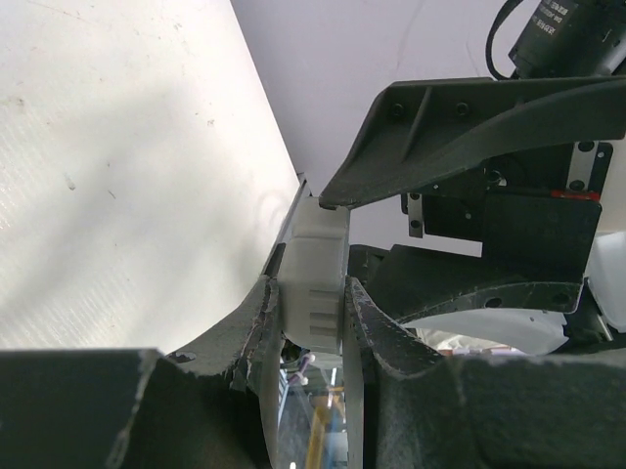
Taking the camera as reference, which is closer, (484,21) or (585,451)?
(585,451)

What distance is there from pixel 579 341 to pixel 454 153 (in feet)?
1.194

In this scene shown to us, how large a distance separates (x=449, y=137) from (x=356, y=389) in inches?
4.64

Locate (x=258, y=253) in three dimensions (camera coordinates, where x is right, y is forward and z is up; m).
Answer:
(-0.063, 0.444, -0.018)

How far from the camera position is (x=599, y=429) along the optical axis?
0.030 metres

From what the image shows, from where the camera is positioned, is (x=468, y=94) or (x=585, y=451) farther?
(x=468, y=94)

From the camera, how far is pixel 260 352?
0.082 meters

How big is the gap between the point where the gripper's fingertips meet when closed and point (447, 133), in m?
0.087

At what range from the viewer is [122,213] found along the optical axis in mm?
259

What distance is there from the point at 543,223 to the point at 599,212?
0.077 ft

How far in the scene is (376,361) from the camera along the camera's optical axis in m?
0.069

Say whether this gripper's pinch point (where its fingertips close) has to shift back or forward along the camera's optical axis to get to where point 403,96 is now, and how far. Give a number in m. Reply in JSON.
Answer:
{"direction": "forward", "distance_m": 0.033}

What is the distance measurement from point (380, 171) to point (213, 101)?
32.0 centimetres

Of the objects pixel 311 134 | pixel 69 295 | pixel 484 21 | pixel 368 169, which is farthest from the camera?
pixel 311 134

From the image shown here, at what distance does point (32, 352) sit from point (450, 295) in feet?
0.597

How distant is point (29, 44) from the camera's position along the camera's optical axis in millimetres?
218

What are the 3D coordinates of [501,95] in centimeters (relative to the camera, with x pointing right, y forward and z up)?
(7.9, 16.0, 6.0)

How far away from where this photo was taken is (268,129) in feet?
1.824

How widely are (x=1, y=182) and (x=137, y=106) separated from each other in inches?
5.21

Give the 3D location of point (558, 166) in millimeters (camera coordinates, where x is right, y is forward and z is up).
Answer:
(117, 181, 34)

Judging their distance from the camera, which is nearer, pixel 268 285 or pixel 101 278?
pixel 268 285

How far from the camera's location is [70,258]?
0.707 ft

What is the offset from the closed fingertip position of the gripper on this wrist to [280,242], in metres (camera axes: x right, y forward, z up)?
(-0.044, 0.364, 0.012)

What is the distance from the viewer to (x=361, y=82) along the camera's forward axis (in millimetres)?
590

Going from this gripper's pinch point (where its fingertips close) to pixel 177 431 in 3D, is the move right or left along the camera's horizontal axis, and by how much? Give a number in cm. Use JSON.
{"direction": "left", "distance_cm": 1.6}

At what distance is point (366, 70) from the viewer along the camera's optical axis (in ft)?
1.905

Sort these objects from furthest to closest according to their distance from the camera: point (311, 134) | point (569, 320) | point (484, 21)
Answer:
1. point (311, 134)
2. point (484, 21)
3. point (569, 320)
